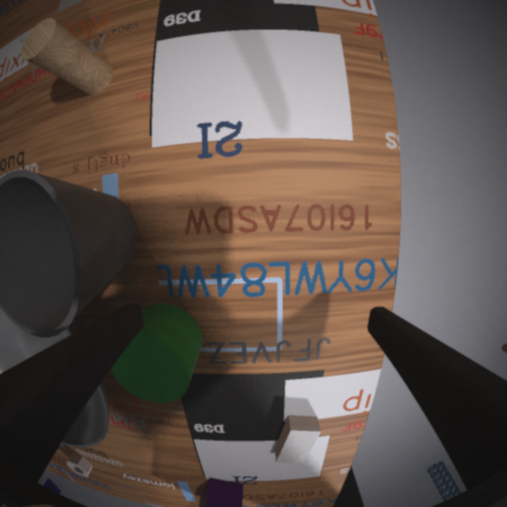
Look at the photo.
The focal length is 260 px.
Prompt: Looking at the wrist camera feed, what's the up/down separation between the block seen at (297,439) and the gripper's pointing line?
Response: 13 cm down.

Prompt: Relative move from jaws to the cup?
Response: It needs 13 cm left, 3 cm up and 2 cm forward.

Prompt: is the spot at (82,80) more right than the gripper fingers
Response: no

